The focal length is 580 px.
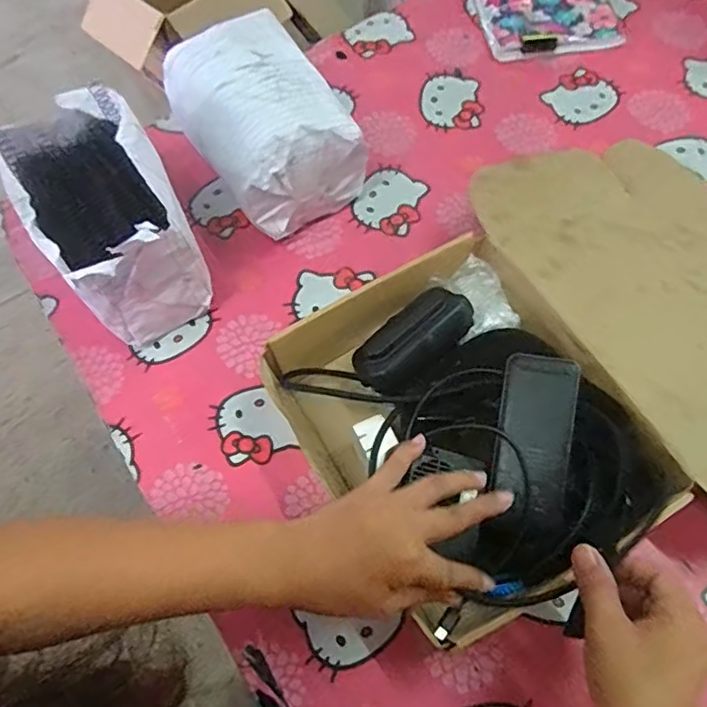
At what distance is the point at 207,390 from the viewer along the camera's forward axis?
0.54m

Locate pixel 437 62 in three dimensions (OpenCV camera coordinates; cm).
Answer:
(10.1, -33.3, 72.4)

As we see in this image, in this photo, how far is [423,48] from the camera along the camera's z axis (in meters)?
0.74

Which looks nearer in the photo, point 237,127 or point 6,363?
point 237,127

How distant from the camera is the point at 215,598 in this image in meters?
0.31

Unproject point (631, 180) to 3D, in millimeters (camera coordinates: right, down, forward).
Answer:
(284, -172, 601)

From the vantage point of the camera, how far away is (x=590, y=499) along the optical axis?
394mm

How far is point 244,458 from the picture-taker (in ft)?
1.64

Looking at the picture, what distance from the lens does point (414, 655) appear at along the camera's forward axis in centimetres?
40.8

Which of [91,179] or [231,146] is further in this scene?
[91,179]

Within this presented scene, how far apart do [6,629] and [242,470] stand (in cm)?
22.5

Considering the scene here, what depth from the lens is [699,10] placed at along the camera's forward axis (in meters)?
0.72

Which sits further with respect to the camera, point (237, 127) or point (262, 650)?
point (237, 127)

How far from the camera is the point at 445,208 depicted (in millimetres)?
614

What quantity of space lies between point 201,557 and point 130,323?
0.919ft

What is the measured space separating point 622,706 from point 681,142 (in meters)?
0.58

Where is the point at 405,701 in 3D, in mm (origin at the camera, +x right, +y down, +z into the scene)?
(38, 257, 394)

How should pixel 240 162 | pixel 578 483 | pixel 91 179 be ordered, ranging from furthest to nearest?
pixel 91 179
pixel 240 162
pixel 578 483

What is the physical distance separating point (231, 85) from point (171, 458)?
335mm

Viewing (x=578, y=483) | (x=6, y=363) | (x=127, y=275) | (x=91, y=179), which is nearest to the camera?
(x=578, y=483)

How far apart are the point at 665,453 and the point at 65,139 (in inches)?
22.80

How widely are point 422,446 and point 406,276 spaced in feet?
0.55

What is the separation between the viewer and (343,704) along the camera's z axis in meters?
0.40
